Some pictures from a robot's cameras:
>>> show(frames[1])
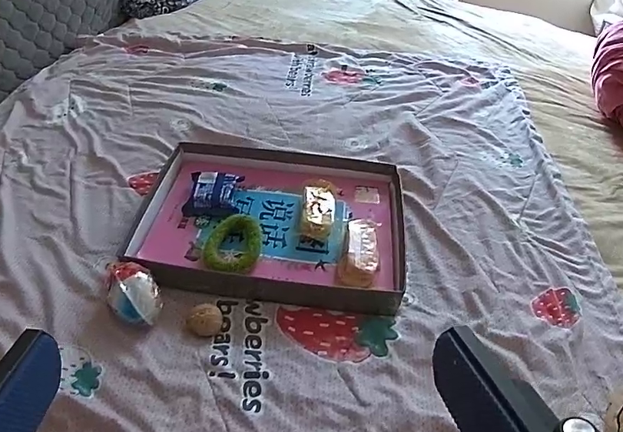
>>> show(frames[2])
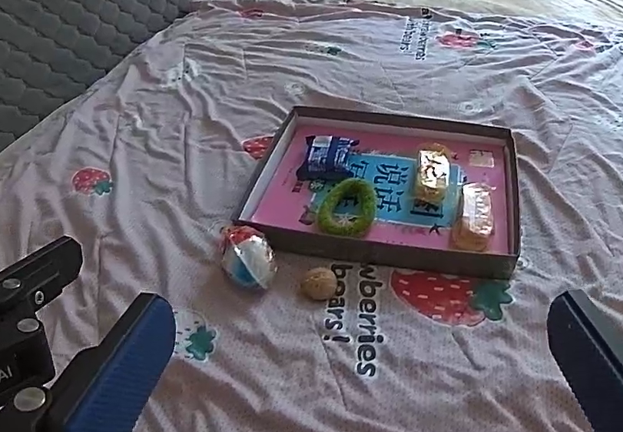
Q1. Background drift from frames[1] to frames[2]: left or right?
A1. right

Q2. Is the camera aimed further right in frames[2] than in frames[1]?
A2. no

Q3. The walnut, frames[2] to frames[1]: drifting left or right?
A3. left

